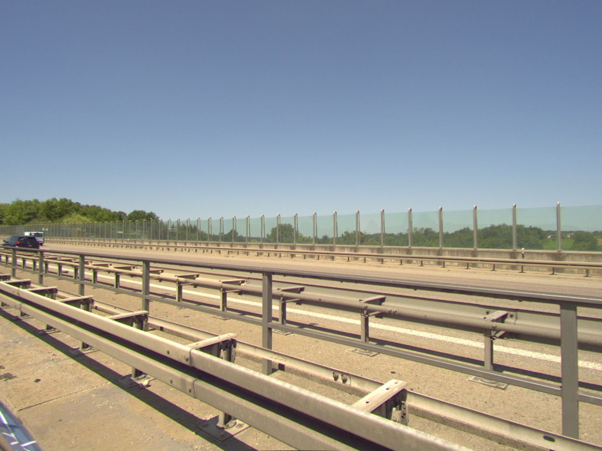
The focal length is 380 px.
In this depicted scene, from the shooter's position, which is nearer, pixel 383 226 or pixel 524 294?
pixel 524 294

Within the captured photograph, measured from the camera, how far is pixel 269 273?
57.5ft

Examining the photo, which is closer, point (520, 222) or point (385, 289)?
point (385, 289)

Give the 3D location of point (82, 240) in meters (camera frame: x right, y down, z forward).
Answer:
(-35.81, 2.36, 61.08)

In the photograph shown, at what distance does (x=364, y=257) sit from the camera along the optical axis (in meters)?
25.1

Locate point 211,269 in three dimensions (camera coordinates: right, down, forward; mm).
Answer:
(-4483, 2157, 18769)

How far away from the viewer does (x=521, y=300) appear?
992 centimetres

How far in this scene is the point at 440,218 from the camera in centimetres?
2301

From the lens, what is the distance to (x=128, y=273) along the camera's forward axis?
795cm

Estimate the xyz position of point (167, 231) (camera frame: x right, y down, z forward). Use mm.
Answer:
(-15631, 722, 43879)

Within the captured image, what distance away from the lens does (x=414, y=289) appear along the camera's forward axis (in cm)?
1177

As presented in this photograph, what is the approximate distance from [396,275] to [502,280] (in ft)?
14.7

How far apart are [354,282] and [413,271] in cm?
871

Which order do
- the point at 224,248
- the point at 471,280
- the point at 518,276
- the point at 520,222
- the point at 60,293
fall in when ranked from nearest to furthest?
the point at 60,293
the point at 471,280
the point at 518,276
the point at 520,222
the point at 224,248

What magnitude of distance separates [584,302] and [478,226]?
486 inches

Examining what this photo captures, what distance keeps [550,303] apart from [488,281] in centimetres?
649

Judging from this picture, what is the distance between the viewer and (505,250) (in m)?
20.8

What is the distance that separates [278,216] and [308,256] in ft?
18.5

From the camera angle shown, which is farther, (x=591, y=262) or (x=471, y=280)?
(x=591, y=262)

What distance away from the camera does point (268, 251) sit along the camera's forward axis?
30995mm

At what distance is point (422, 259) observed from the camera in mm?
22527

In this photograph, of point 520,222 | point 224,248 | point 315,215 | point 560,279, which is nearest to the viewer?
point 560,279

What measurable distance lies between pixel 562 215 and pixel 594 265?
2968 millimetres
